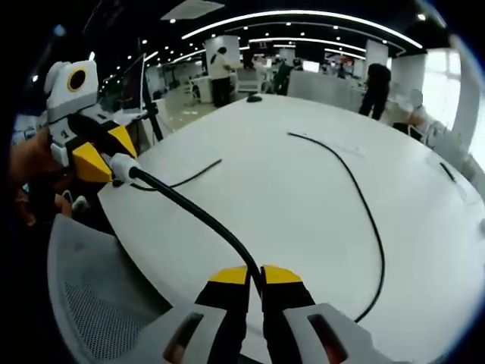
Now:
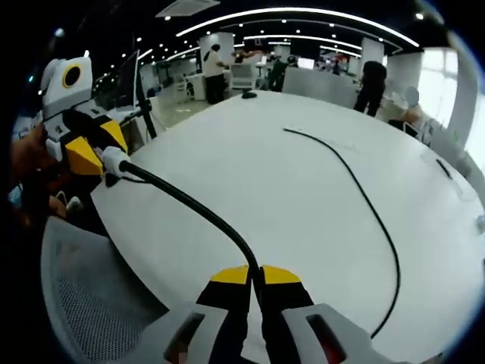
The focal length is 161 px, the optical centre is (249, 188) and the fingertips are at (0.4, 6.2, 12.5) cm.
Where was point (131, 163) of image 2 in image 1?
[140, 169]
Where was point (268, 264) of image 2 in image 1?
[269, 264]
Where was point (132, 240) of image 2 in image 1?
[139, 240]
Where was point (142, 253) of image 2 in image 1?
[147, 252]
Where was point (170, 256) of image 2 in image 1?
[174, 256]
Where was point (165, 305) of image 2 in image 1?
[169, 302]
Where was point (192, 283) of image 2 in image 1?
[194, 282]
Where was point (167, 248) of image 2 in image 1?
[172, 248]
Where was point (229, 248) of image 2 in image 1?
[229, 248]
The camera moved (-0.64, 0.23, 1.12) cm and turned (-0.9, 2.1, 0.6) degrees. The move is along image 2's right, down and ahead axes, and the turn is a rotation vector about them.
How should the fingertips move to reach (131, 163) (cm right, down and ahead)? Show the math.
In image 1: (140, 169)
Lens distortion: too large to triangulate
Depth by eye ≈ 8.4 cm
Right of the camera ≈ -7.8 cm
Down from the camera ≈ -1.6 cm
From the fingertips = (right, down, depth) − fingertips = (-7.8, -1.6, 8.4) − (0.4, 6.2, 12.5) = (-8.2, -7.8, -4.1) cm
Between the fingers? no
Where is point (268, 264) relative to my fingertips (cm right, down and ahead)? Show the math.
In image 1: (269, 264)
Lens distortion: small
Corrected for the turn = (269, 264) rotated by (0.9, -2.1, -0.6) degrees = (264, 260)
Shift in x = 264 − 268 = -4 px, too small to triangulate
Depth by eye ≈ 21.5 cm
Right of the camera ≈ 2.8 cm
Down from the camera ≈ 11.1 cm
From the fingertips = (right, down, depth) − fingertips = (2.8, 11.1, 21.5) − (0.4, 6.2, 12.5) = (2.4, 4.9, 9.0) cm
Between the fingers? no
